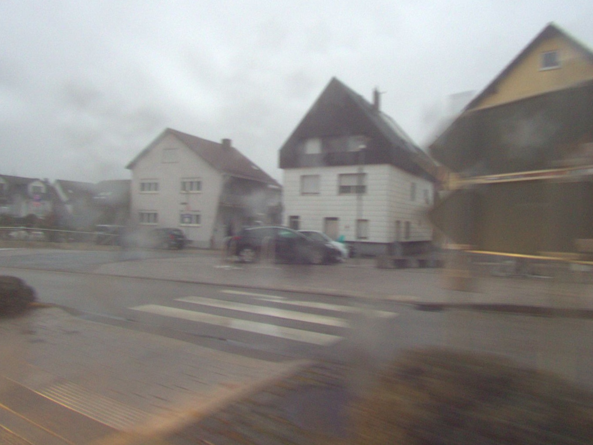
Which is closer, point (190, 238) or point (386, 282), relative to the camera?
point (386, 282)

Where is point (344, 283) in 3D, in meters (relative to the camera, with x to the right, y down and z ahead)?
(1.14, 1.43, 10.71)

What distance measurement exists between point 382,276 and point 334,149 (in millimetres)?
21331

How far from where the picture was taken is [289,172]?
112ft

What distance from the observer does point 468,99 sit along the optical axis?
2949 millimetres

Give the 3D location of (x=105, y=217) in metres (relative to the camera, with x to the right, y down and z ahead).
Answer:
(-23.76, -0.60, 54.30)

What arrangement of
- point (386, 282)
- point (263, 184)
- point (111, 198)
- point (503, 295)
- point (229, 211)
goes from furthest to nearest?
point (111, 198) > point (263, 184) > point (229, 211) > point (386, 282) > point (503, 295)

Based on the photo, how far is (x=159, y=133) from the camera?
38.8 metres

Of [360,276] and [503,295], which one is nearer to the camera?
[503,295]

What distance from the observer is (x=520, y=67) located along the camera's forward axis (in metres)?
2.57

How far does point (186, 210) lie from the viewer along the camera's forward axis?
3529 centimetres

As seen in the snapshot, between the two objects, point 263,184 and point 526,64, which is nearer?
point 526,64

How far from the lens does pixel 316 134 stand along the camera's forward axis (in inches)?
1297

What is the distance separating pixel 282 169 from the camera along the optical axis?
113ft

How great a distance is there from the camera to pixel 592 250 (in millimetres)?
2253

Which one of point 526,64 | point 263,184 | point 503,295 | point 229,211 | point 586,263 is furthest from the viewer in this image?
point 263,184

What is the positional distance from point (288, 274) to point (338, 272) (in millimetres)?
1661

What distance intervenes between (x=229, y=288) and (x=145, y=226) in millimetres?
32297

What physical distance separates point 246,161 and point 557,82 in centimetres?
4414

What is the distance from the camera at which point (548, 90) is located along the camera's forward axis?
8.29 feet

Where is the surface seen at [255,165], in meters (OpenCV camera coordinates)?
(-4.35, -5.78, 46.25)

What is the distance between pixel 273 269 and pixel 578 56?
1194 cm

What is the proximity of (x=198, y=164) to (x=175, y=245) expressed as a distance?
7.60 metres
